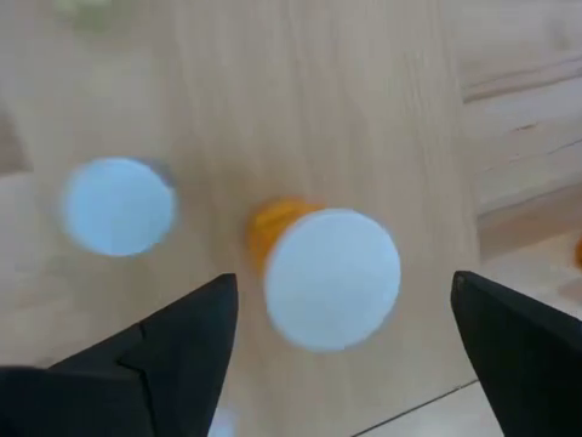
Q: How much farther away does the surface at (x=125, y=134) sit than the surface at (x=115, y=250) in mm?
A: 49 mm.
Q: Between the orange bottle at (x=324, y=273) and the surface at (x=263, y=238), which is further from where the shot was taken?
A: The surface at (x=263, y=238).
Q: How far from the camera would you say the surface at (x=434, y=220) is in mm?
A: 200 mm.
